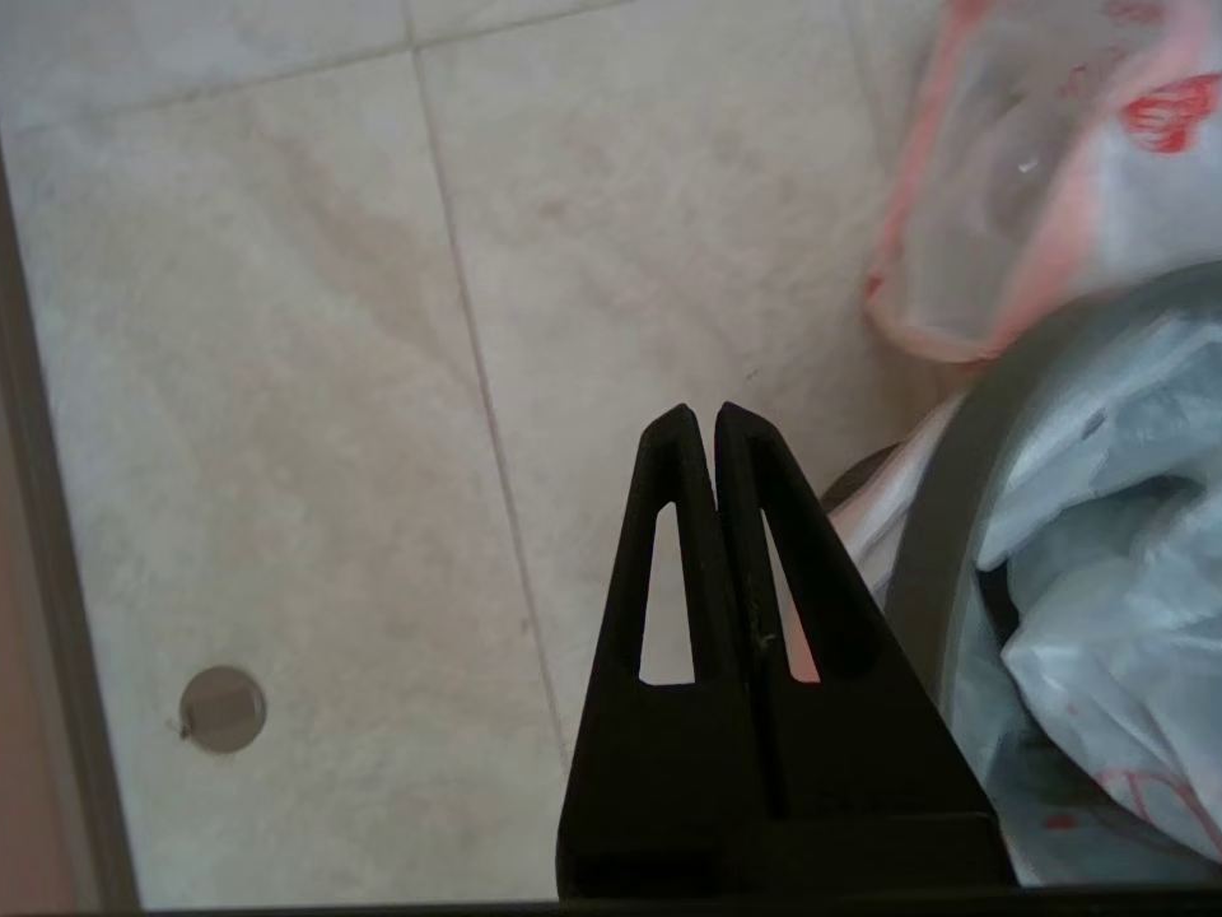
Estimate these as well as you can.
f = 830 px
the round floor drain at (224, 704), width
Approximately 62mm.

